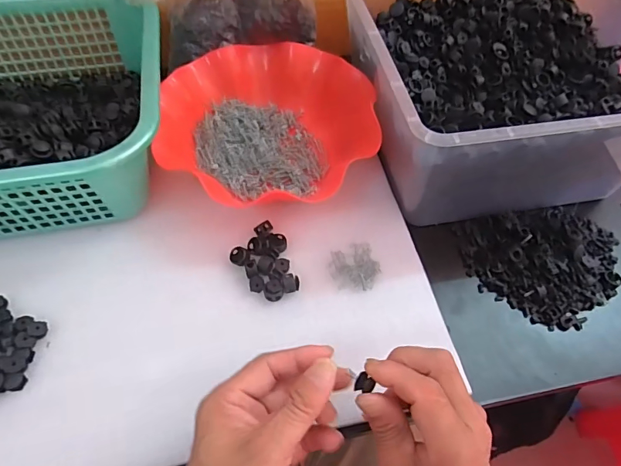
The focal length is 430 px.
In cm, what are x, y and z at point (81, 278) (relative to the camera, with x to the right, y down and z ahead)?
(-20.2, 4.1, 39.8)

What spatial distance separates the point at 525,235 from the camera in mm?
420

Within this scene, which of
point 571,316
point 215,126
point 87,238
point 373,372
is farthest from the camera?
point 215,126

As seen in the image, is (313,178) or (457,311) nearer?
(457,311)

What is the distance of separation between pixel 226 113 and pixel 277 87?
69mm

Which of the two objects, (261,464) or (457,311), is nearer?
(261,464)

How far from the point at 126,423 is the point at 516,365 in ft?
1.118

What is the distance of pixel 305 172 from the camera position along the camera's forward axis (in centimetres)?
46.0

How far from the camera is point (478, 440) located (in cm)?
24.3

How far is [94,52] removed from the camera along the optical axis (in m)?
0.550

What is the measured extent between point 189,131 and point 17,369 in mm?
268

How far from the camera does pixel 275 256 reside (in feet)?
1.317

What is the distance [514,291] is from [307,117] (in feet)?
0.971

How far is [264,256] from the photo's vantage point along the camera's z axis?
399 mm

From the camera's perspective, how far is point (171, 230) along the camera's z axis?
42.9 cm

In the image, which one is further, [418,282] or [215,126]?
[215,126]

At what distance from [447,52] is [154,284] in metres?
0.392

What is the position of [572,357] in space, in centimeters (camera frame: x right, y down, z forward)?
(23.0, 10.9, 35.9)

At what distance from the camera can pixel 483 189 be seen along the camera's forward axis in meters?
0.414

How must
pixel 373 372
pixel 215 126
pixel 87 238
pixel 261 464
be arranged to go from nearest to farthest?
pixel 261 464, pixel 373 372, pixel 87 238, pixel 215 126

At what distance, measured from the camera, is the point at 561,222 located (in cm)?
42.6

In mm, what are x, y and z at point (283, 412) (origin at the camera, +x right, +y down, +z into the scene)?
(-15, 103, 246)

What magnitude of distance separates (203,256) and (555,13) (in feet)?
1.549
